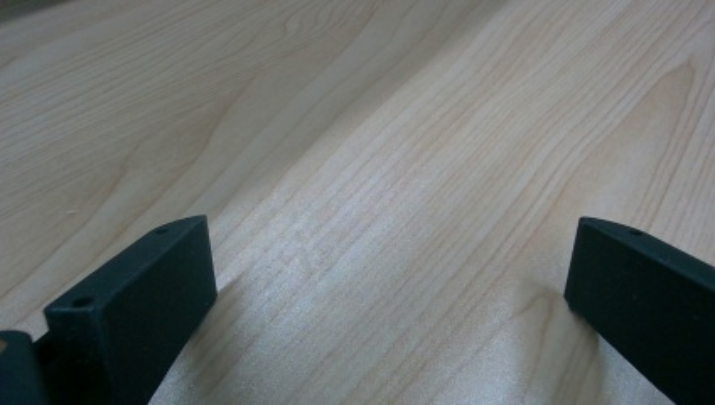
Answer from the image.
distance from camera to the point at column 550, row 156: 16.0 centimeters.
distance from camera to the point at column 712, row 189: 14.8 centimeters.
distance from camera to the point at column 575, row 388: 11.1 centimeters.
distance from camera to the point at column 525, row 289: 12.7 centimeters.
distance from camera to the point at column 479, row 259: 13.3 centimeters.
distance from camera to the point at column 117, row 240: 12.6 centimeters.
